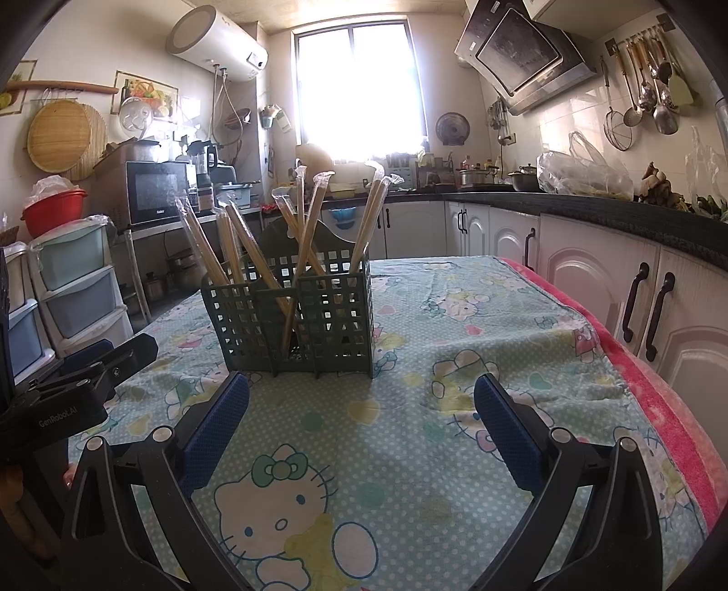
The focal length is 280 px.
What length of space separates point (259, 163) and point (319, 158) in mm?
530

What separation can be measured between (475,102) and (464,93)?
0.404ft

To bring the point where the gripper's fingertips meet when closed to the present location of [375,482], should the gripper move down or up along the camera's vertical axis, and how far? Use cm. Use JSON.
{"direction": "down", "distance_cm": 8.4}

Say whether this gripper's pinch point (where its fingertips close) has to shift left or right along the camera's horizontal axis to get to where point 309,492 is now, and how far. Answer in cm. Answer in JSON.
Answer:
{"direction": "left", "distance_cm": 3.6}

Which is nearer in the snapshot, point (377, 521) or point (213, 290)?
point (377, 521)

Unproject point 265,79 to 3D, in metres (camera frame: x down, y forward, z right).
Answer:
(-1.983, 1.825, -0.867)

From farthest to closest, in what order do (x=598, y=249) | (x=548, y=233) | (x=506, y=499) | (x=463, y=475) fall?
(x=548, y=233)
(x=598, y=249)
(x=463, y=475)
(x=506, y=499)

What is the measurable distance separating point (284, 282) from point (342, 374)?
129mm

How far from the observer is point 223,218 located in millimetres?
315

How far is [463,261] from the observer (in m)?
0.661

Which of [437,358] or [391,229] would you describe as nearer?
[437,358]

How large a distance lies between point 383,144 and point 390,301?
2179 millimetres

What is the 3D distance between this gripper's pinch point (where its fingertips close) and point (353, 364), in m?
0.155

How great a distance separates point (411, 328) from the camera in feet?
1.187

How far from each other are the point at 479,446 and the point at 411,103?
262.8 cm

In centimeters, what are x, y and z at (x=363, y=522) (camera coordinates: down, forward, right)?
(13.3, 12.7, 0.1)

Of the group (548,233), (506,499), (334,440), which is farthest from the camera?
(548,233)

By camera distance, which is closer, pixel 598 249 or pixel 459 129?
pixel 598 249

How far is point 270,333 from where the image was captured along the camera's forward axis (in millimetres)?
277

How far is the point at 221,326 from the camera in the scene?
0.280 m

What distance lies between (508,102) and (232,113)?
199.7cm

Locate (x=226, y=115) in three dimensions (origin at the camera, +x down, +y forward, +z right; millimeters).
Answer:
(-1455, 1664, -1066)

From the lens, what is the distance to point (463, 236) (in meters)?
1.370

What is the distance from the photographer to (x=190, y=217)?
249 mm

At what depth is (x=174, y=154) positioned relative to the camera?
129.9 centimetres

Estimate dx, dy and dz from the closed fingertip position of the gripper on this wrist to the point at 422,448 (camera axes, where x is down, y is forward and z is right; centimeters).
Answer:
(7.2, 5.0, 4.3)

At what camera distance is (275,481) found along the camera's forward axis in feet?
0.524
